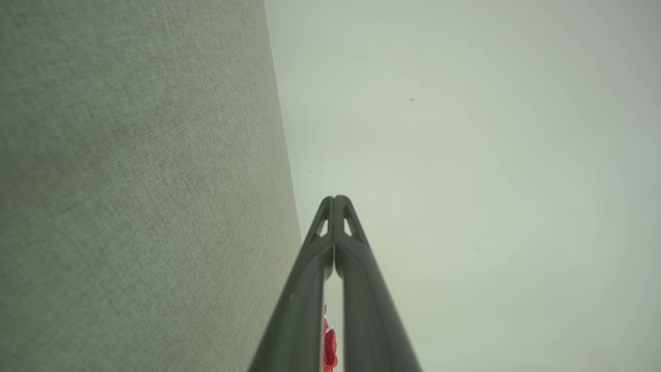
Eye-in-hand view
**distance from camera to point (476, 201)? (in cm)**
Point (476, 201) sits about 44.7cm away.

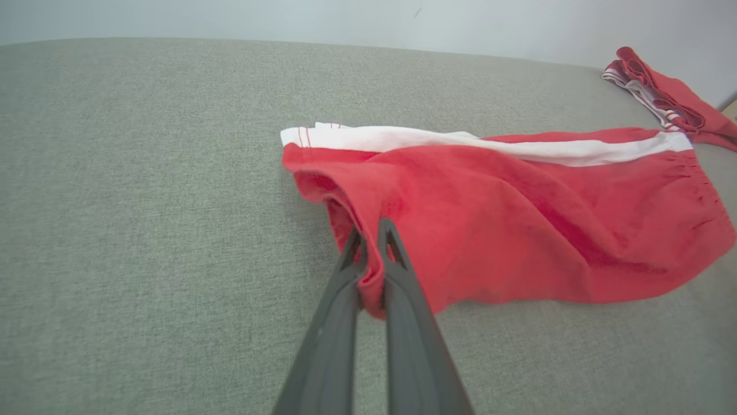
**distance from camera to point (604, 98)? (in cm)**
Point (604, 98) sits about 39.6cm away.

